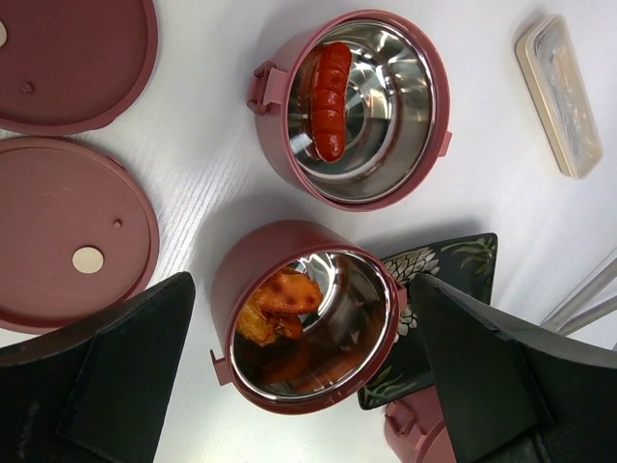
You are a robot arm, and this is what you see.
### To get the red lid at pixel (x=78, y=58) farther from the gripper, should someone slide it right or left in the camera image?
Left

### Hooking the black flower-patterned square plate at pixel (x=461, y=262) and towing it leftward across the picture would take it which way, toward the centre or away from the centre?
Toward the centre

